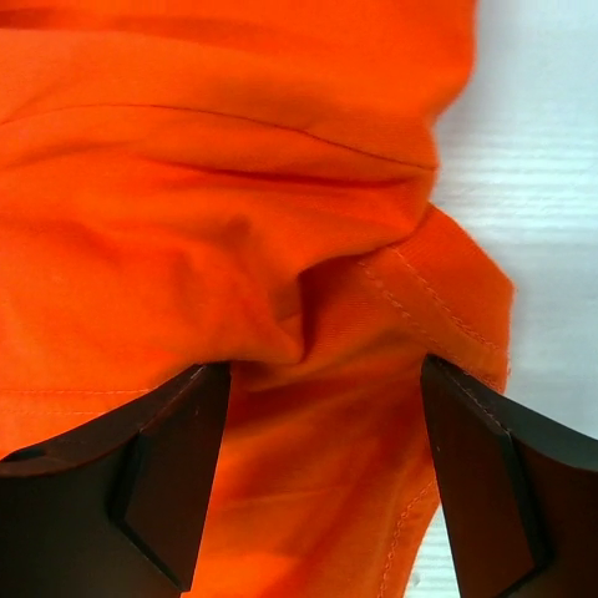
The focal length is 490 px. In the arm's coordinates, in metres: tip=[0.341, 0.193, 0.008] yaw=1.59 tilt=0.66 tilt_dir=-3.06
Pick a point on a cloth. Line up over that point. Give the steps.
Cloth: at (173, 183)
Where the gripper would land: (323, 365)
Error right in the picture ≈ -0.040 m
Error up in the picture ≈ 0.055 m
Picture right, in the arm's axes = (cos(yaw), sin(yaw)) = (cos(1.59), sin(1.59)) = (-0.019, 1.000)
Picture up, in the arm's axes = (-sin(yaw), cos(yaw)) = (-1.000, -0.019)
Move = error right × picture right + error up × picture up = -0.040 × (-0.019, 1.000) + 0.055 × (-1.000, -0.019) = (-0.054, -0.041) m
Target = tip + move = (0.341, 0.193) + (-0.054, -0.041) = (0.287, 0.152) m
Distance to move = √((-0.054)² + (-0.041)²) = 0.068 m
Lined up before moving (within 0.02 m)? 0.068 ≥ 0.02, so no
